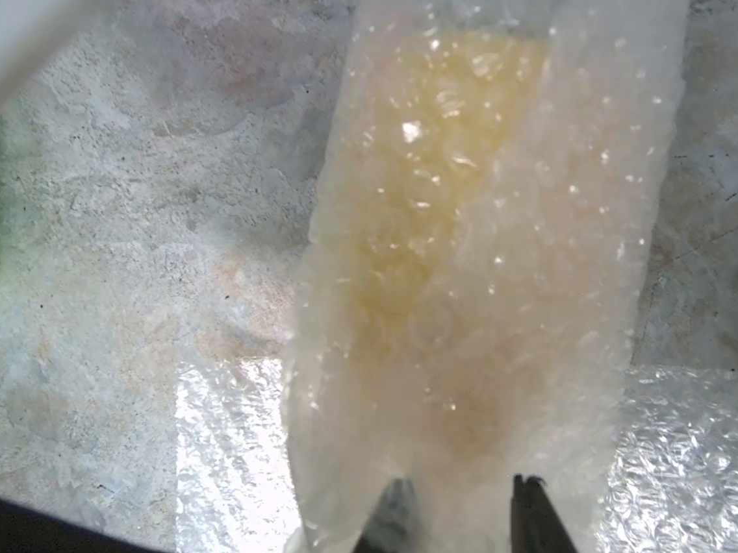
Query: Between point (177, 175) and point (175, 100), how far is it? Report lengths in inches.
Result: about 1.3 inches
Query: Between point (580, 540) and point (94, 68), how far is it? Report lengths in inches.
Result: about 11.4 inches
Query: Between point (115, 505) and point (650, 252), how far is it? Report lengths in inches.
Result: about 9.9 inches
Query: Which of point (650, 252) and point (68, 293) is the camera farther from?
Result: point (68, 293)
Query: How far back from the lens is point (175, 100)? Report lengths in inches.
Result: about 8.7 inches
